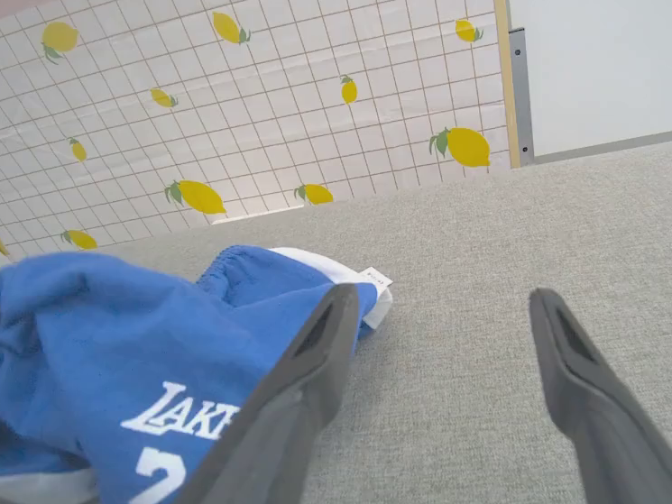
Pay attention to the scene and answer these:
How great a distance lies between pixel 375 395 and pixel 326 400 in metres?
0.130

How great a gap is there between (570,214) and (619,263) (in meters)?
0.068

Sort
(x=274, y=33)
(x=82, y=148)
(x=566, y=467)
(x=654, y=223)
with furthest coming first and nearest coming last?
(x=82, y=148), (x=274, y=33), (x=654, y=223), (x=566, y=467)

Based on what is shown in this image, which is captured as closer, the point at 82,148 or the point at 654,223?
the point at 654,223

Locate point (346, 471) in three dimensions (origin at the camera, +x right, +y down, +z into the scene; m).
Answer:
(0.005, 0.090, 0.183)

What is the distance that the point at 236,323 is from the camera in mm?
209

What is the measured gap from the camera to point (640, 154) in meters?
0.339

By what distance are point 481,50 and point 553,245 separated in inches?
24.25

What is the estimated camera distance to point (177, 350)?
186 mm

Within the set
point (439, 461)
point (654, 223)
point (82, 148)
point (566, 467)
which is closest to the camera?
point (566, 467)

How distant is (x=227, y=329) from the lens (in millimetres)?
196

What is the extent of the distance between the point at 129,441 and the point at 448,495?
11.7 centimetres

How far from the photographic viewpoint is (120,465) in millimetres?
169

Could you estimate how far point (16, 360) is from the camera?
0.202 metres

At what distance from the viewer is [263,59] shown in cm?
84.6

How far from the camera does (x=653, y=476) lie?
0.053 metres

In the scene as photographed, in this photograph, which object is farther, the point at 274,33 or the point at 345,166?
the point at 345,166

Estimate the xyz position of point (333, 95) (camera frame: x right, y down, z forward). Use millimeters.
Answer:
(-3, -293, 853)

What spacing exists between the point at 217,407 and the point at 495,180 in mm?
292

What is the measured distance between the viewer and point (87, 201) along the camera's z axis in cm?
109.5

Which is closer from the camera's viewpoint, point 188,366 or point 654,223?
point 188,366

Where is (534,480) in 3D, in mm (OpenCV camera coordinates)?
(72, 85, 152)

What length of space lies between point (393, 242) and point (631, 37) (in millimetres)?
889
